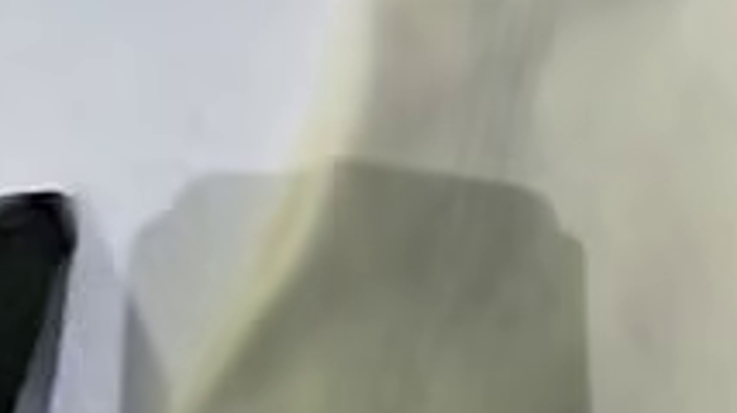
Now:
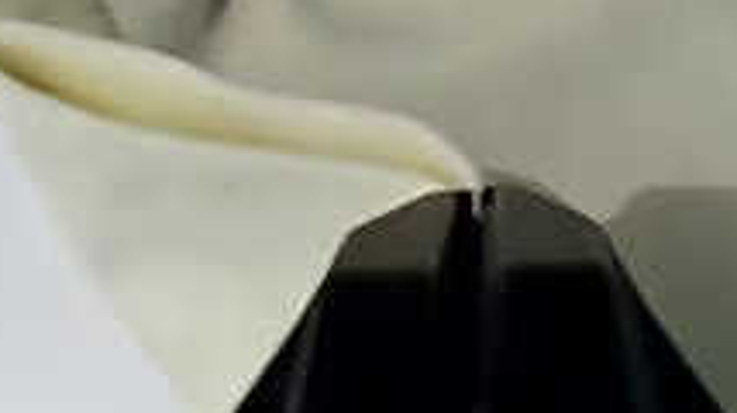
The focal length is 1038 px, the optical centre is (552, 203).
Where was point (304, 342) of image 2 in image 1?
on the gripper
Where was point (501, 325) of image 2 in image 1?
on the gripper
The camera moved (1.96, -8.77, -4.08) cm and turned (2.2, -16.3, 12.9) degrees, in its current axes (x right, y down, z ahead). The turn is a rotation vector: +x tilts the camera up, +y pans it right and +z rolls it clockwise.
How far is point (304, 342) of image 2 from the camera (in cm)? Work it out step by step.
In image 1: it moves with the camera, so can't triangulate
Estimated depth ≈ 7.4 cm
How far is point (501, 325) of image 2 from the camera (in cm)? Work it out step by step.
In image 1: it moves with the camera, so can't triangulate
Estimated depth ≈ 7.5 cm
